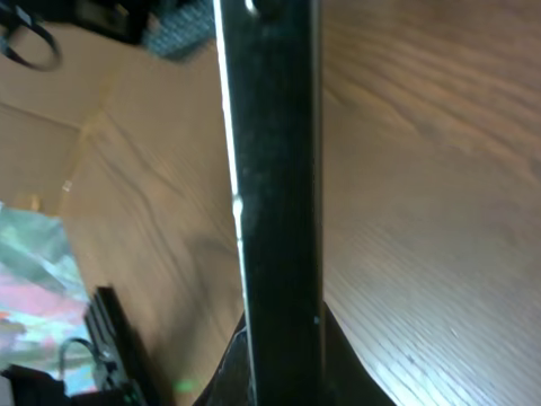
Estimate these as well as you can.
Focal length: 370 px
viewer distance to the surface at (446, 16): 27.2 cm
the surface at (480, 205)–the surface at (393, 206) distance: 5.9 cm
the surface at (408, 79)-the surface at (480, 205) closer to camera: the surface at (480, 205)
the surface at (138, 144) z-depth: 59.6 cm
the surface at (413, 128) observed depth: 27.4 cm
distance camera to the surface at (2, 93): 66.7 cm
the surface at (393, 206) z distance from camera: 27.2 cm
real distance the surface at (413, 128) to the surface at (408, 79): 4.2 cm
